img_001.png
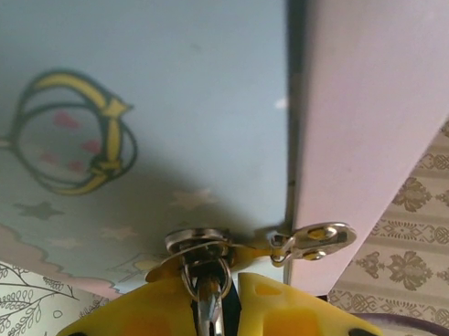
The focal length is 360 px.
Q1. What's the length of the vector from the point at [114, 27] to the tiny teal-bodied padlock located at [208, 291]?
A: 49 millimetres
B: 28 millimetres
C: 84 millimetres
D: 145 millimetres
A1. A

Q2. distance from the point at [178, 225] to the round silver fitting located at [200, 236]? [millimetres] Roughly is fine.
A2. 5 millimetres

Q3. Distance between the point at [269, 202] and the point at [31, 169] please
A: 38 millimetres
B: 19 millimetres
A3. A

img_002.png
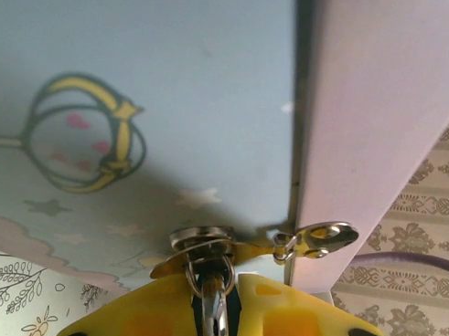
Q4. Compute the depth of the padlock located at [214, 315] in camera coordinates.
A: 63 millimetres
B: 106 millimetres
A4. A

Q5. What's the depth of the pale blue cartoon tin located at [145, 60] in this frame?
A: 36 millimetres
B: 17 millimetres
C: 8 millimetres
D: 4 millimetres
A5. A

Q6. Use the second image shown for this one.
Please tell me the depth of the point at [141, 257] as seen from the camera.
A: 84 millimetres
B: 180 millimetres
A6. A

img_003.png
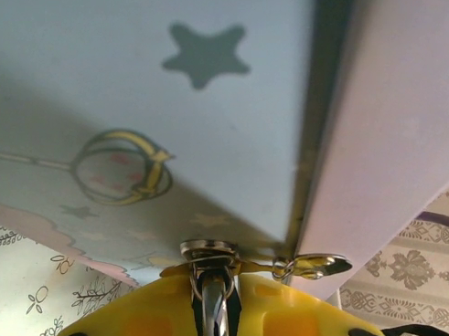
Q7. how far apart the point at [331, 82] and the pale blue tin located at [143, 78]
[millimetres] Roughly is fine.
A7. 22 millimetres

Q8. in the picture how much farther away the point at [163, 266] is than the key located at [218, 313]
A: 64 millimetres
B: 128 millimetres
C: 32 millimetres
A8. C

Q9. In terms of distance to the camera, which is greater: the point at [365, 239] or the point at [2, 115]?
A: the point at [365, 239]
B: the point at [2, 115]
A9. A

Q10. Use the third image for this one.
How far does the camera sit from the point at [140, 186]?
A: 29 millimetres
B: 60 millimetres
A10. B

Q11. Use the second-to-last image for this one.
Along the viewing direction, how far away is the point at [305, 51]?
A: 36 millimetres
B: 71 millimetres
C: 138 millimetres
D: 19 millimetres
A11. A

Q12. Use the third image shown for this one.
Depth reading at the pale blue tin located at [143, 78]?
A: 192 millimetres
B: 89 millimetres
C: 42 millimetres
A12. C

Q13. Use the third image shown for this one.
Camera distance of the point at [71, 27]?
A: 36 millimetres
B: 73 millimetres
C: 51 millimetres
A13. A

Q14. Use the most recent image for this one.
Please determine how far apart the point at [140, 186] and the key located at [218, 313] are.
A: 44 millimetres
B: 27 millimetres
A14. B

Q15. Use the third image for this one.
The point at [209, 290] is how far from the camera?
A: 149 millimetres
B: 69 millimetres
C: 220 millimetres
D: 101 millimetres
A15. B

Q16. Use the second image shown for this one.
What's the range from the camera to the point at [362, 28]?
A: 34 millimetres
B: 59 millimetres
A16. A

